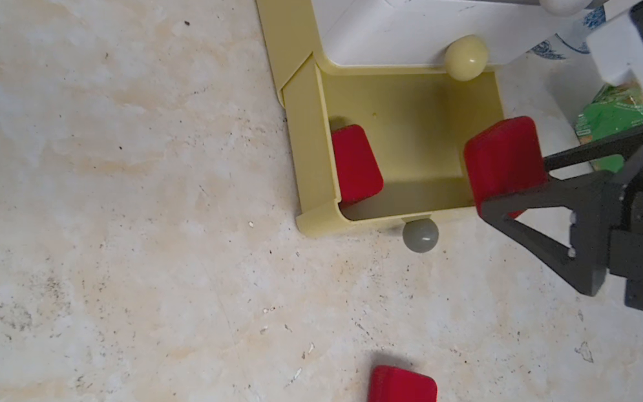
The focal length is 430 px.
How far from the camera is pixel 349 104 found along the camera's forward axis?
40.7 centimetres

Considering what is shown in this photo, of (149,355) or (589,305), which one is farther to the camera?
(589,305)

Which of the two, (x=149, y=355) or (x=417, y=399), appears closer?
(x=149, y=355)

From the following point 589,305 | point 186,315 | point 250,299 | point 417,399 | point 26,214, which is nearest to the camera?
point 26,214

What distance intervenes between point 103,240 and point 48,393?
0.312ft

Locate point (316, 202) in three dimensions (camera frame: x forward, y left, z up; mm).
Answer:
(334, 6, -2)

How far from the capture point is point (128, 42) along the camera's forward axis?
0.311 metres

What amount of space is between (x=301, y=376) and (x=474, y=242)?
8.98 inches

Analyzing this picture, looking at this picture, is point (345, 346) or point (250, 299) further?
point (345, 346)

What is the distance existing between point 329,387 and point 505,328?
20.8cm

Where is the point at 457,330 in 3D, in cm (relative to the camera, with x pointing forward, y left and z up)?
(42.6, -12.1, -11.3)

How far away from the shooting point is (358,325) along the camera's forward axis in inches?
14.50

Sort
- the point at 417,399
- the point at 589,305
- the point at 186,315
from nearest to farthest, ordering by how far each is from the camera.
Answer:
the point at 186,315
the point at 417,399
the point at 589,305

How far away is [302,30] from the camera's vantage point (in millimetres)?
326

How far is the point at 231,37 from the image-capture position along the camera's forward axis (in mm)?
362

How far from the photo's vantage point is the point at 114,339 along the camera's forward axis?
0.261m

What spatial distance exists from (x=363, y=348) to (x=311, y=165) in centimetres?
14.7

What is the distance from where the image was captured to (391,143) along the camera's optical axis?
1.395 feet

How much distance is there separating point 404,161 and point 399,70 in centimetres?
9.7

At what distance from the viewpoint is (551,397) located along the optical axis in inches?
18.65

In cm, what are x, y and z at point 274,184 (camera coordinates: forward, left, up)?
(35.3, 4.0, 1.1)

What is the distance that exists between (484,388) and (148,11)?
42.5 centimetres

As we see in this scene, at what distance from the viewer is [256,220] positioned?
1.108 ft
